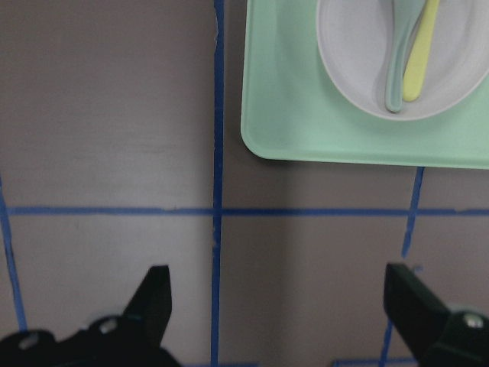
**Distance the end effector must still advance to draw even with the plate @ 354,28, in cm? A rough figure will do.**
Roughly 23 cm.

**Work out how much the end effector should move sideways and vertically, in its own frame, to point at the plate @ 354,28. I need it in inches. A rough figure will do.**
Right by 3 in, up by 6 in.

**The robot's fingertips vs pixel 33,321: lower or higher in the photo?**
Higher.

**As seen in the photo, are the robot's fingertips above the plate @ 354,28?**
No.

